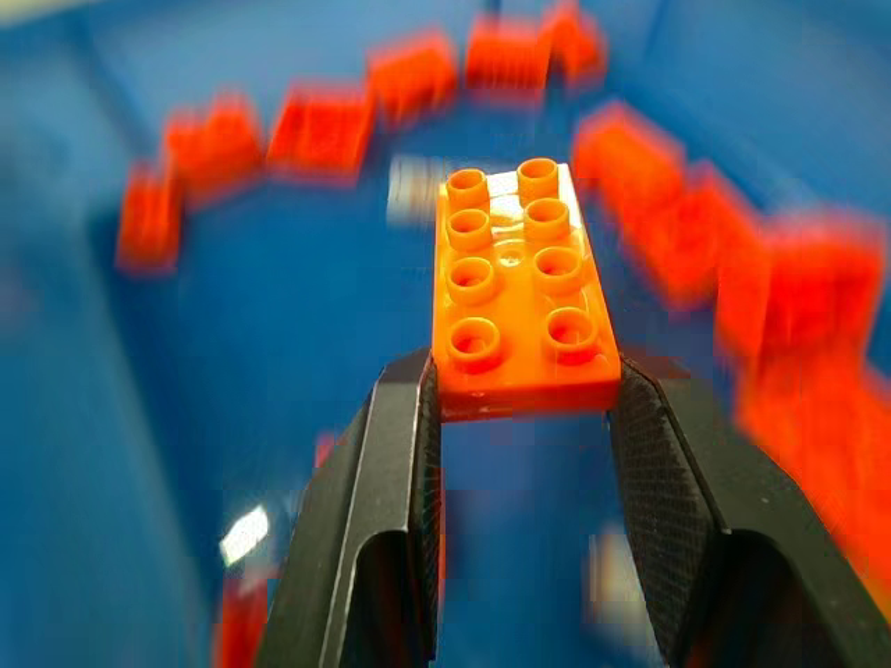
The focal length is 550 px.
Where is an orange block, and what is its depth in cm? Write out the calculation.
Pixel: (518, 285)
Endpoints: (435, 295), (599, 281)
Span in pixels = sqrt((599 - 435)^2 + (295 - 281)^2) = 165 px
Physical span ≈ 3.0 cm
Distance from the camera = focal length * physical span / span in pixels = 550 * 3.0 / 165 = 10.0 cm
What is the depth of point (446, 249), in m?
0.11
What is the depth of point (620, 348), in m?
0.09
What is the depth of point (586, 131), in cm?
19.7
